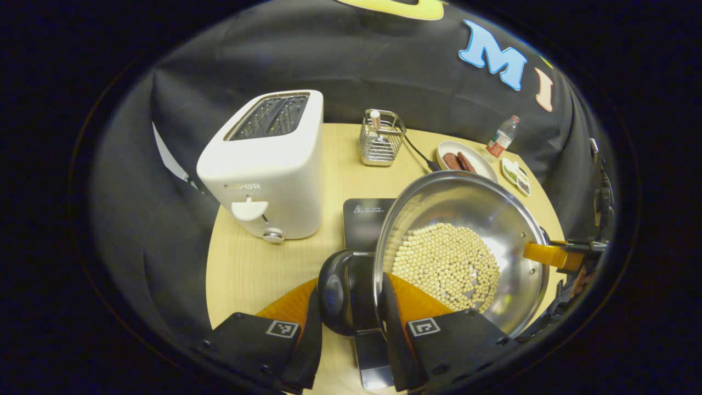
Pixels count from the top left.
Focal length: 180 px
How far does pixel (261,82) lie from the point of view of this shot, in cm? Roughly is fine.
The range from the camera to pixel (261,82) is 30 centimetres.
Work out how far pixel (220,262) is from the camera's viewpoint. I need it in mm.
The z-distance from the camera to pixel (220,262) is 209 millimetres.
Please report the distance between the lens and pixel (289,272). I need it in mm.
Pixel (289,272) is at a depth of 223 millimetres.
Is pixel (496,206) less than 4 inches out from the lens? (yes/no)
no
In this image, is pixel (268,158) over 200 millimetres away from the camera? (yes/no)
no
